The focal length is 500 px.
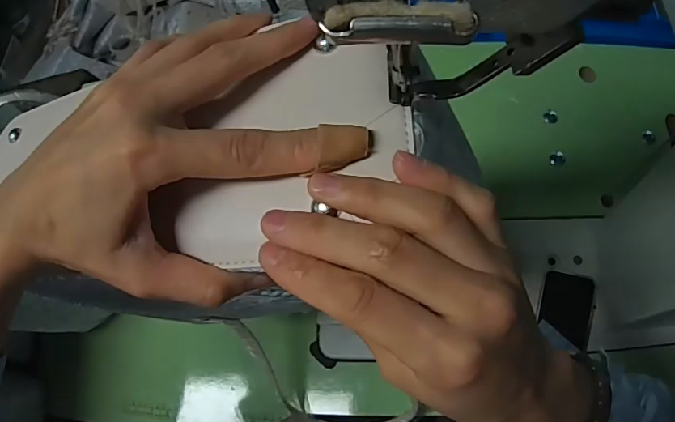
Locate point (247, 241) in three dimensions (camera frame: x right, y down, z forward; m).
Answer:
(-0.038, 0.013, 0.210)

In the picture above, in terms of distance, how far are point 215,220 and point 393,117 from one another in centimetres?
8.7

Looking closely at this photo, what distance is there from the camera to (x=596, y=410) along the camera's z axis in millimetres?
224

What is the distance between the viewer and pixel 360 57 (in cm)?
20.8

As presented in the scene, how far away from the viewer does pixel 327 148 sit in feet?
0.619

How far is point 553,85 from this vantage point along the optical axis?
694 millimetres

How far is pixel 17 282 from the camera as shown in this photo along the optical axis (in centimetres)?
19.9

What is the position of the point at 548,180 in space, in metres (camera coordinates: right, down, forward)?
(0.294, -0.044, 0.649)

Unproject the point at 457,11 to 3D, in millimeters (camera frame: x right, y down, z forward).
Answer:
(29, -49, 113)

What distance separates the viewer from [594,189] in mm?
636

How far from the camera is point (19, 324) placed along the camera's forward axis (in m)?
0.488

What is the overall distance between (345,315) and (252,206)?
2.73 inches

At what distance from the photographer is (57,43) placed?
182.3 cm

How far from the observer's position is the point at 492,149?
670 millimetres

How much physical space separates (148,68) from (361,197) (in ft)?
0.363
